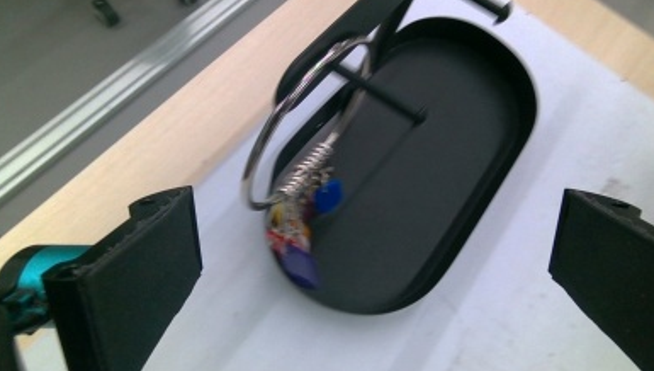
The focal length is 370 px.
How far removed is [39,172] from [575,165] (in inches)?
42.85

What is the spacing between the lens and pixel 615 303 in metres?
0.075

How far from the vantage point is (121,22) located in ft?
3.474

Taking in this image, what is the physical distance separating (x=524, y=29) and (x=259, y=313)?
397mm

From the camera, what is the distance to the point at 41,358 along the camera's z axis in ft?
0.798

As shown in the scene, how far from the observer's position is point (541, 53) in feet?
1.272

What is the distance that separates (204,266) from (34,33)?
3.702 feet

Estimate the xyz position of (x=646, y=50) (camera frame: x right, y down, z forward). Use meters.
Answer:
(0.392, -0.166, 0.435)

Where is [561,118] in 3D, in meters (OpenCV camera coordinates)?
(0.238, -0.068, 0.363)

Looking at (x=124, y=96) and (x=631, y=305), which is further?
(x=124, y=96)

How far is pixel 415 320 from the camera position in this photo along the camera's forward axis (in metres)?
0.281

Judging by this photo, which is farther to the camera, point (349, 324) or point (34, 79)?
point (34, 79)

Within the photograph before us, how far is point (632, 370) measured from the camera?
0.956 feet

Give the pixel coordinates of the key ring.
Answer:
(304, 148)

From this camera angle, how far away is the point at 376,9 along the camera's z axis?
0.452 feet

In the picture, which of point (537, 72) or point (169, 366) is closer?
point (169, 366)

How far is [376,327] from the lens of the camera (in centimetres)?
27.6

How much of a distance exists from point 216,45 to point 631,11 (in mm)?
1509
